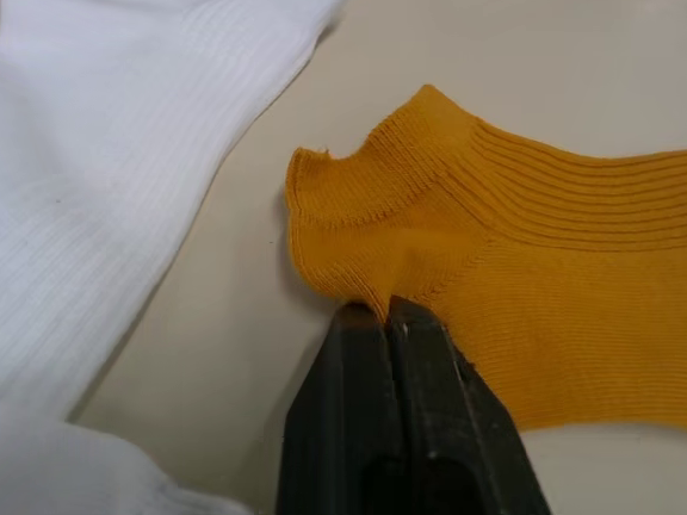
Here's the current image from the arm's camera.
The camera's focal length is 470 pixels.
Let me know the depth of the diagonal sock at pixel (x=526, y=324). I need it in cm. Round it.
10 centimetres.
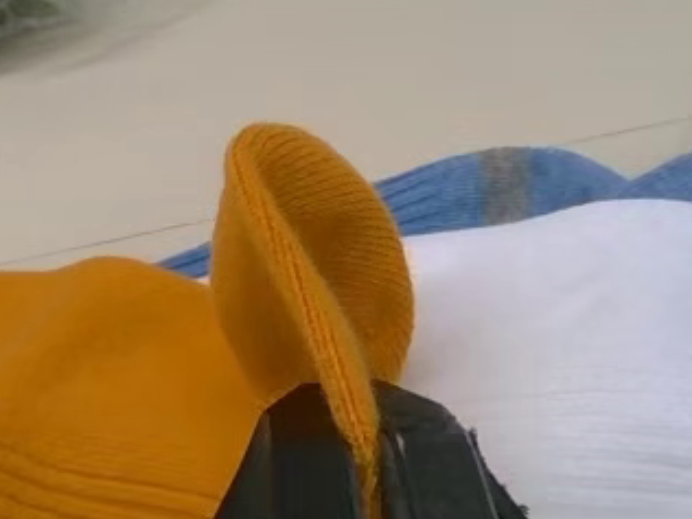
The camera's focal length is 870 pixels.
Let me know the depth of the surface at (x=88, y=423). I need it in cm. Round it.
12 centimetres.
